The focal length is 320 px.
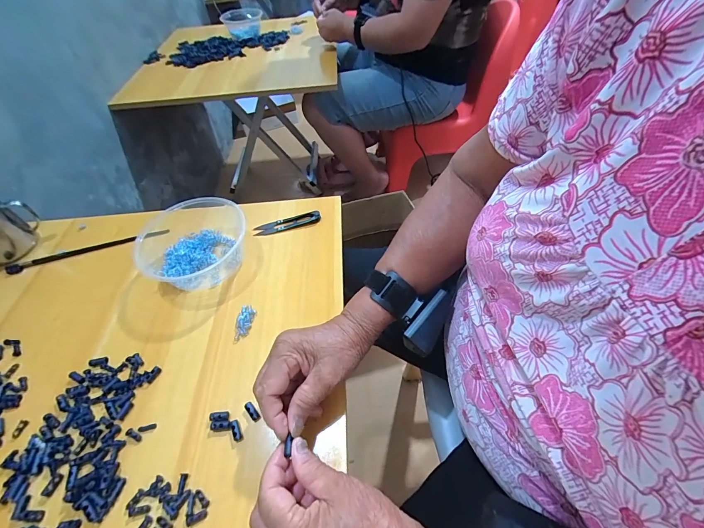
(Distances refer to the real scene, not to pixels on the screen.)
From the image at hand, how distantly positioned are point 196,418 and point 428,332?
25.7 cm

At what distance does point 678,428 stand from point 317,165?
136.0 centimetres

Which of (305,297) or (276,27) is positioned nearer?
(305,297)

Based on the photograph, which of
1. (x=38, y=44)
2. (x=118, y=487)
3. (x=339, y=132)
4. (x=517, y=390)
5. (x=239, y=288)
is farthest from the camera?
(x=339, y=132)

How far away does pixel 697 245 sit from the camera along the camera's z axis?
0.137m

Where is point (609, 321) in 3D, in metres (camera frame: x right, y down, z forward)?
(0.138, 0.031, 0.174)

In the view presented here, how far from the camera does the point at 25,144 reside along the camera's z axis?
0.596 m

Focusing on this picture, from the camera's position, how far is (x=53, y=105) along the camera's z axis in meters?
0.674

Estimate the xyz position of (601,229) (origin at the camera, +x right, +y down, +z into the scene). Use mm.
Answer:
(132, -18, 171)

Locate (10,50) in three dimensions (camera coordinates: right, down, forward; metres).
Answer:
(-0.595, -0.371, 0.564)

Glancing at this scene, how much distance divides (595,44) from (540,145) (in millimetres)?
77

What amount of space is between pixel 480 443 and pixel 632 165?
25.0 cm

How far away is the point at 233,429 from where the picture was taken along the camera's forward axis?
12.58 inches

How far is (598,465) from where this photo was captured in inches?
7.01

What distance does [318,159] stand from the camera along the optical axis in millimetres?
1407

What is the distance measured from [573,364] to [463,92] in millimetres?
1020

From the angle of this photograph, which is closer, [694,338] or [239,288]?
[694,338]

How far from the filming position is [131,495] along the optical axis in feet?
0.978

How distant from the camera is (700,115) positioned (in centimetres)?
13.5

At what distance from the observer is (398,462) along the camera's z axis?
0.720 m

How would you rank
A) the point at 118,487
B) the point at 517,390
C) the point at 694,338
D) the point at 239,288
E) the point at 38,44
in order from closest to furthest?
the point at 694,338, the point at 517,390, the point at 118,487, the point at 239,288, the point at 38,44

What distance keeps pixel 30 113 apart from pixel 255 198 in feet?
2.435

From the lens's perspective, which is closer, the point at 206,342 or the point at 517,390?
the point at 517,390
